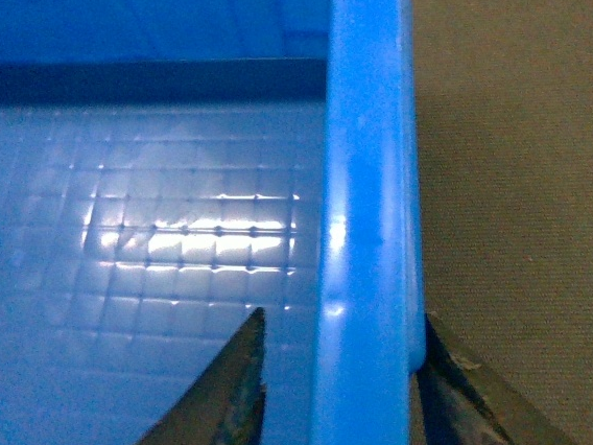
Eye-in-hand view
Euclidean distance the spot at pixel (304,214) to the spot at pixel (335,392) (cm) ... 17.6
distance camera to the spot at pixel (590,148) (cm) ... 25.7
camera proximity the spot at pixel (335,392) vs the spot at pixel (238,49) ... spot at pixel (335,392)
the spot at pixel (479,286) range from camera (cm) ... 23.1
depth at the spot at pixel (428,362) (cm) ... 8.8
measured depth of the spot at pixel (464,340) (cm) ... 22.1
